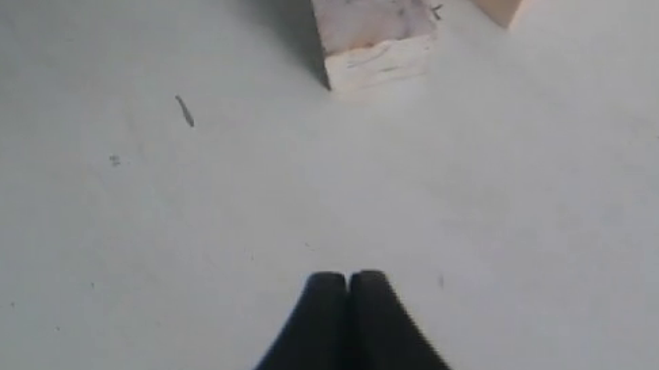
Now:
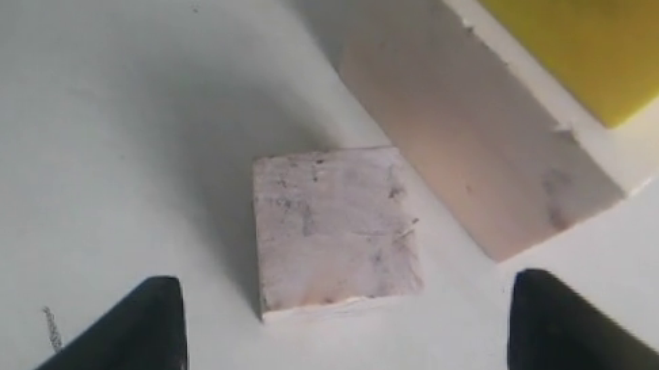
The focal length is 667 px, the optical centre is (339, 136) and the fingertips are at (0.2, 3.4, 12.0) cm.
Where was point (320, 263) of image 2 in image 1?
[360, 21]
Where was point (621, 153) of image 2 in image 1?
out of view
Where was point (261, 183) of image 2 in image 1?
out of view
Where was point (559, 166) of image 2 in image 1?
out of view
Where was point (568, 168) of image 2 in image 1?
out of view
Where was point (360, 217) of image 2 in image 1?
out of view
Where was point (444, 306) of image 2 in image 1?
[466, 66]
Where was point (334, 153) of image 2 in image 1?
out of view
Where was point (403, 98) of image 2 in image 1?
out of view
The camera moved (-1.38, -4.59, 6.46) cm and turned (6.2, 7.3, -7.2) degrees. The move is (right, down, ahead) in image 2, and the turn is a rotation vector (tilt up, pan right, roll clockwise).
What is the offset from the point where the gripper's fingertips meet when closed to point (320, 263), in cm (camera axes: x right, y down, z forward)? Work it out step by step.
Same point in image 1: (360, 21)
Lens distortion: small
Without the rotation = (360, 21) rotated by (-6.2, -7.3, 7.2) degrees = (285, 92)
Parallax in y = 92 - 263 = -171 px
Pixels from centre = 92 - 136 = -44 px
Depth = (focal length * move down - pixels from centre * move ahead) / parallax = (667 * (-4.59) - (-44) * 6.46) / (-171) = (-3061.53 - (-284.24)) / (-171) = -2777.29 / (-171) = 16.2 cm
Right of the camera = (x - centre x) * depth / focal length = (320 - 339) * 16.2 / 667 = -0.5 cm
Down from the camera = (y - centre y) * depth / focal length = (263 - 136) * 16.2 / 667 = 3.1 cm
Offset = (right, down, depth) - fingertips = (-0.5, 3.1, 16.2) - (0.2, 3.4, 12.0) = (-0.7, -0.3, 4.2) cm
Between the fingers? no
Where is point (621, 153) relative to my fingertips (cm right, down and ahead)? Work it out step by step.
Same point in image 1: out of view, so can't triangulate
Depth: about 13.7 cm
Right of the camera = (x - centre x) * depth / focal length = (621 - 339) * 13.7 / 667 = 5.8 cm
Down from the camera = (y - centre y) * depth / focal length = (153 - 136) * 13.7 / 667 = 0.3 cm
Offset = (right, down, depth) - fingertips = (5.8, 0.3, 13.7) - (0.2, 3.4, 12.0) = (5.6, -3.1, 1.7) cm
Between the fingers? no
